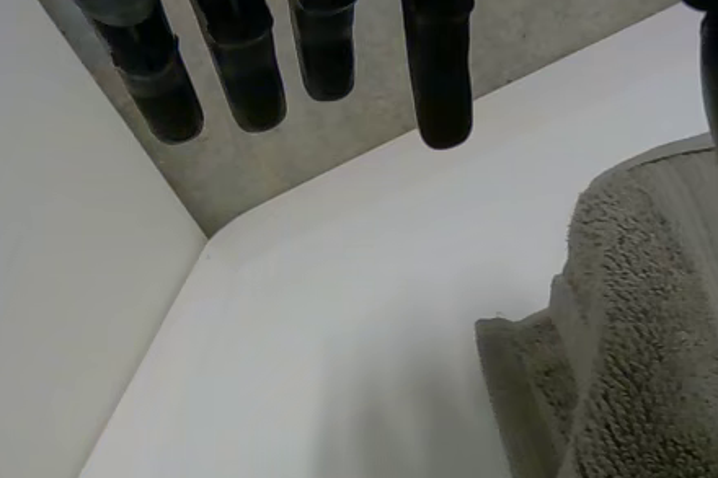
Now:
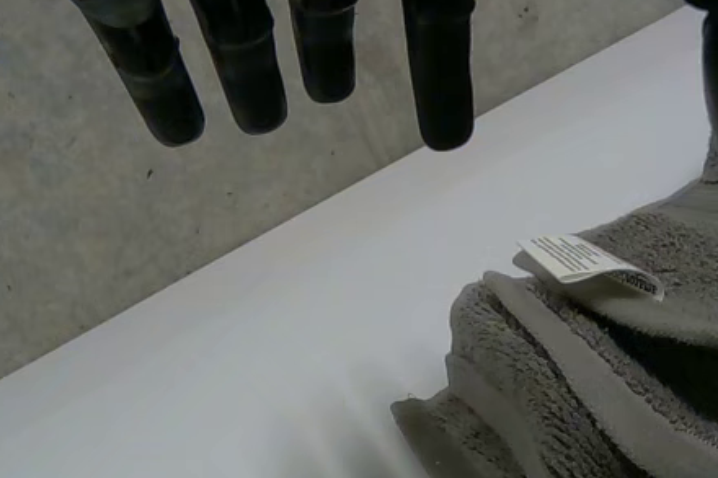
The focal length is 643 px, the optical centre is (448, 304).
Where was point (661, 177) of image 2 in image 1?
out of view
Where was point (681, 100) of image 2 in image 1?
out of view
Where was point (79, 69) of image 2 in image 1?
out of view
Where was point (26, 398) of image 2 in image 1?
[367, 182]
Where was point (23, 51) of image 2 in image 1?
out of view
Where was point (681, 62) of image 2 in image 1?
out of view
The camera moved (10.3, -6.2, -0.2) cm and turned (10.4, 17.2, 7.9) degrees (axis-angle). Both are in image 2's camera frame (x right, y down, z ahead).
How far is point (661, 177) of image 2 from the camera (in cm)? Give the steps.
Same point in image 1: out of view, so can't triangulate
Depth ~ 43.5 cm
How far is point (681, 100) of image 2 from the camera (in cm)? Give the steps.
Same point in image 1: out of view, so can't triangulate
Depth ~ 53.6 cm
